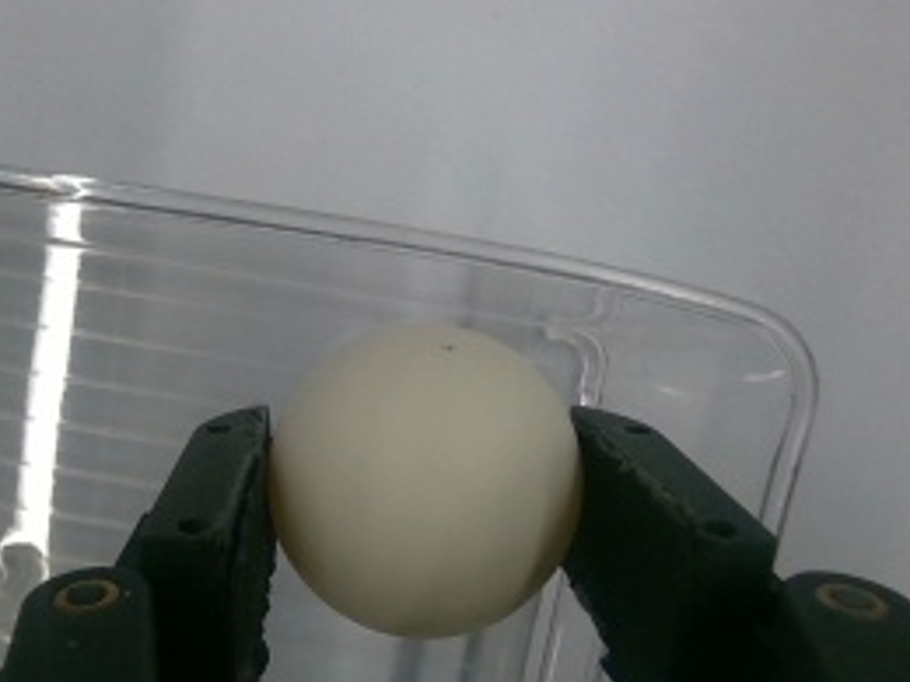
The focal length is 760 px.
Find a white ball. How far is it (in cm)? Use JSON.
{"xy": [421, 445], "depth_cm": 7.6}
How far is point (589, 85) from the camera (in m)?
0.164
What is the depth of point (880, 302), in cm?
17.3
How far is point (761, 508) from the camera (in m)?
0.181
